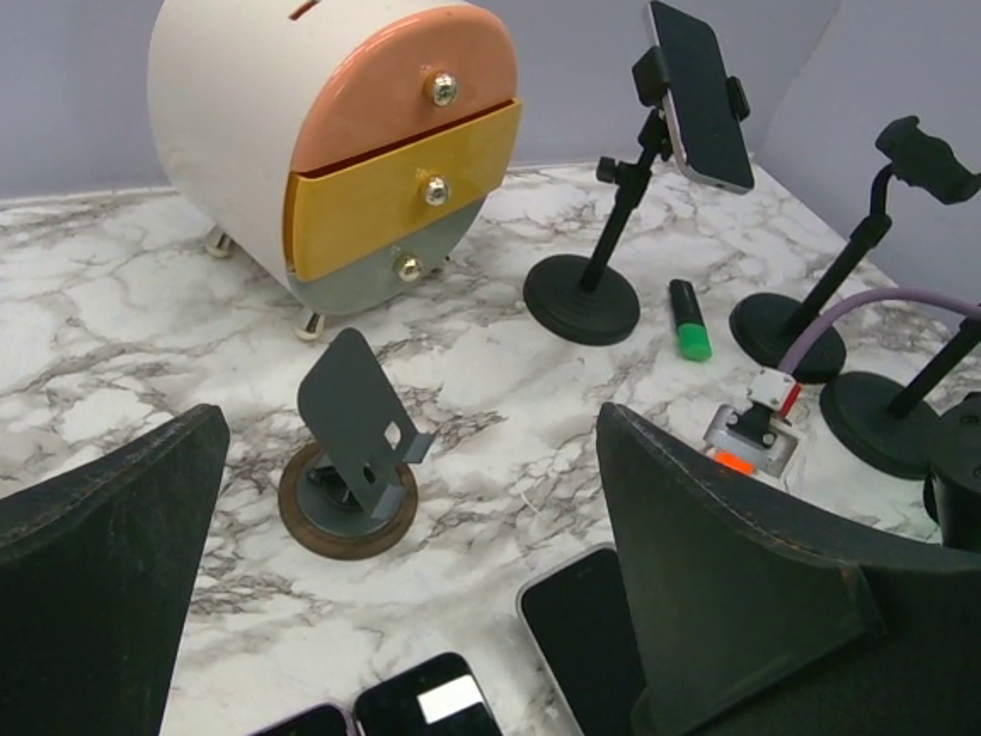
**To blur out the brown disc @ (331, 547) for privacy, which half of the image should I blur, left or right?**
Left.

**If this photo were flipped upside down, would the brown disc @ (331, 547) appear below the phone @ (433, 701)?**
Yes.

